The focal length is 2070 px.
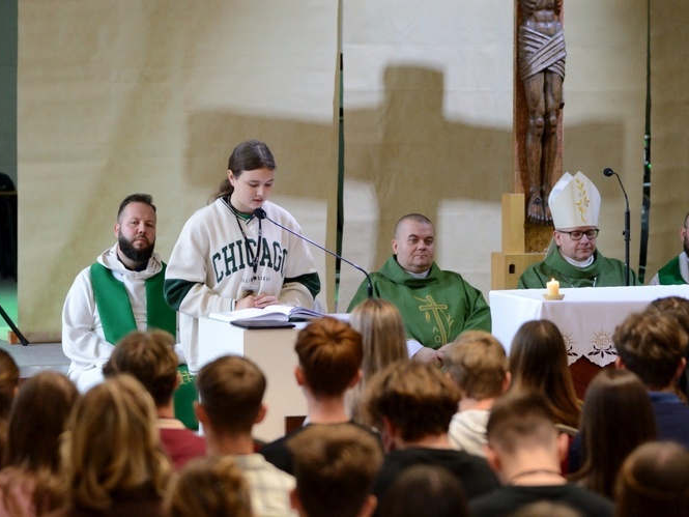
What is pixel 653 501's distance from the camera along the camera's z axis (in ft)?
11.7

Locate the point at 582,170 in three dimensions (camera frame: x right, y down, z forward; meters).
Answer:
(1.73, -0.64, 15.05)

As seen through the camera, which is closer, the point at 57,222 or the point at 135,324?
the point at 135,324

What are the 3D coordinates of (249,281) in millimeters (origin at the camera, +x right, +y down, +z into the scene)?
(-454, 109, 9873)

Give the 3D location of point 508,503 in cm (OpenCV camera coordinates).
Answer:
(32, 48, 403)

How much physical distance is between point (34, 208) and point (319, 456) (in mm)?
9407

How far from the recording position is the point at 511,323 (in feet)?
31.5

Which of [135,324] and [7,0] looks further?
[7,0]

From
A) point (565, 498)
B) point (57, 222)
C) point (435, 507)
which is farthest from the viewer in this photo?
point (57, 222)

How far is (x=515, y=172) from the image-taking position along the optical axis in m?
12.1

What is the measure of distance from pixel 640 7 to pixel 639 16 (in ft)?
0.20

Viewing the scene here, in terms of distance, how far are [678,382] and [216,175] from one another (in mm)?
6950

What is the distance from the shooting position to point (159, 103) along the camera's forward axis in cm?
1325

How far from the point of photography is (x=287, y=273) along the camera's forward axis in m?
10.2

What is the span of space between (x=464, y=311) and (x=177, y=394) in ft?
7.01

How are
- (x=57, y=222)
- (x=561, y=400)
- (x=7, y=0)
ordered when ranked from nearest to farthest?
1. (x=561, y=400)
2. (x=57, y=222)
3. (x=7, y=0)

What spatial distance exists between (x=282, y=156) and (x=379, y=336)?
703cm

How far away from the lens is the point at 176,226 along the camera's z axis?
13423mm

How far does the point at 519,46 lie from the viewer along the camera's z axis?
39.6 feet

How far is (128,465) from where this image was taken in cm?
385

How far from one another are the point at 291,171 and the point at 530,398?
9.44m

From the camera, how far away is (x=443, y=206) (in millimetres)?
14413

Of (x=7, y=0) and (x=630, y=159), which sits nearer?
(x=630, y=159)
